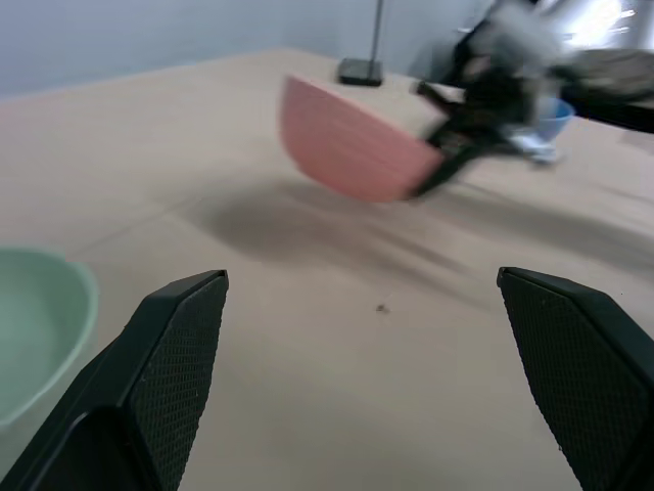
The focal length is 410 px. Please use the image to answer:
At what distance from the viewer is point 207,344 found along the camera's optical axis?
0.09 m

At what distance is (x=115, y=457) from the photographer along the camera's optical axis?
0.187ft

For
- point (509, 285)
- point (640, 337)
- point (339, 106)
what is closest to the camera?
point (640, 337)

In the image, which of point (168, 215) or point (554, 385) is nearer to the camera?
point (554, 385)

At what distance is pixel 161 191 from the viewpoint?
1.247ft

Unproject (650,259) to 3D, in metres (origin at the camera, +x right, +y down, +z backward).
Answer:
(0.274, 0.010, -0.337)

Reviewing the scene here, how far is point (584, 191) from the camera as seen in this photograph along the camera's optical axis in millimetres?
436

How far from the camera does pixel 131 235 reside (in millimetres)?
322

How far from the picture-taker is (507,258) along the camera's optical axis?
32.3 centimetres

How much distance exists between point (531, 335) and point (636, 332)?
0.02 metres

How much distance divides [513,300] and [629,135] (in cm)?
66.5

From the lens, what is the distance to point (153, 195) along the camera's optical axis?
37.3cm

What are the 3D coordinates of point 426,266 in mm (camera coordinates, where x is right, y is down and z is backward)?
(76, 15, -307)

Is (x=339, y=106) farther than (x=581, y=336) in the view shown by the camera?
Yes

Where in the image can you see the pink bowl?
[347, 147]

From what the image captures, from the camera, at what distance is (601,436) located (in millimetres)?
65

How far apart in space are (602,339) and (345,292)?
0.22 meters

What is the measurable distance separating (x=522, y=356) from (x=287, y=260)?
0.738ft
